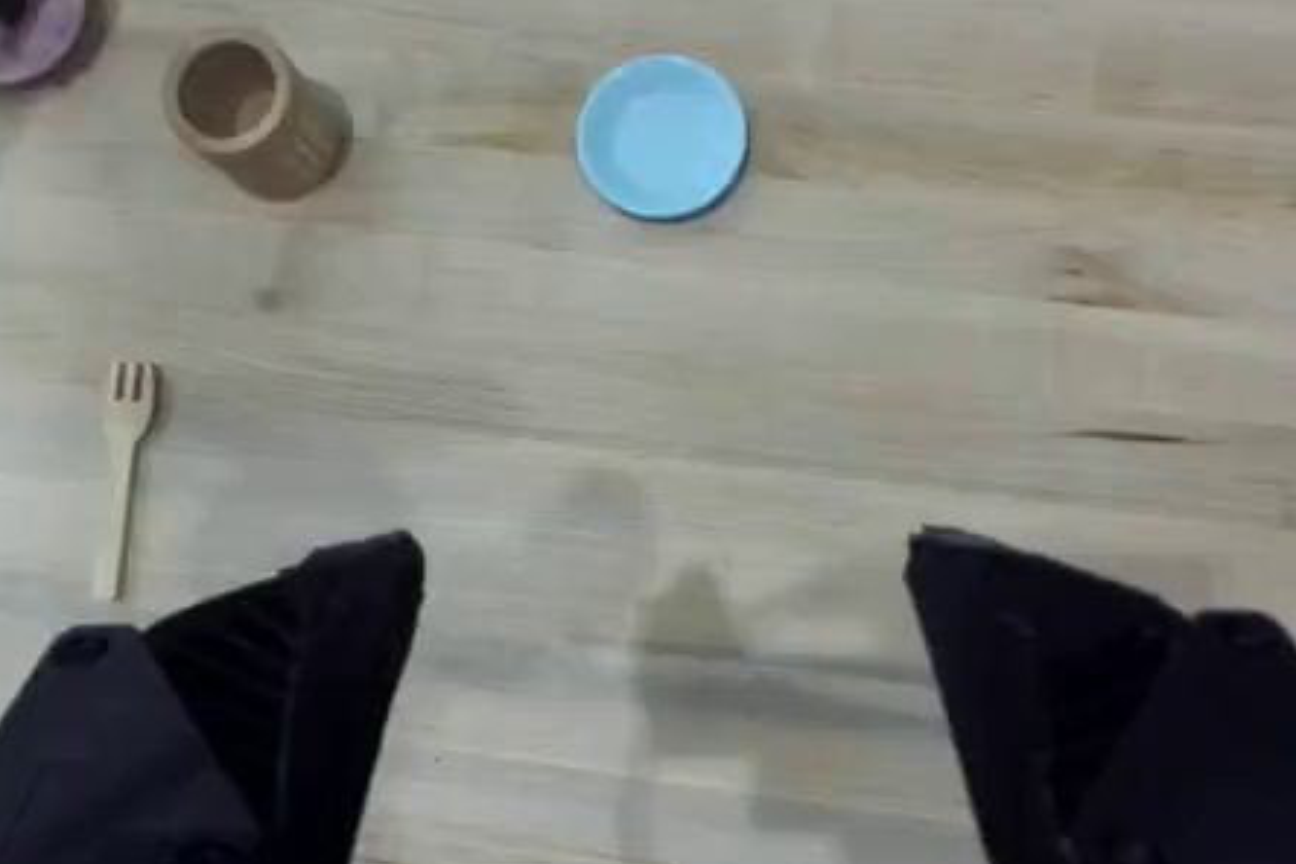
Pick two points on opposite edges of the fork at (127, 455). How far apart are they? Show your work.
True size: about 10.7 cm
Edges: (121, 589), (132, 364)
Size in the image = sqrt((132 - 121)^2 + (589 - 364)^2) = 225 px
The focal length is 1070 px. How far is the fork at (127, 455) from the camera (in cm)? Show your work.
Distance = focal length * true size / size in the image = 1070 * 10.7 / 225 = 50.9 cm
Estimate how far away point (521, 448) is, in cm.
49.6
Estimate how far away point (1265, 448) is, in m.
0.475
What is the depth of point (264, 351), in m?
0.509
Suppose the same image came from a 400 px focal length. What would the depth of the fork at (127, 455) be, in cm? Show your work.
Distance = focal length * true size / size in the image = 400 * 10.7 / 225 = 19.0 cm
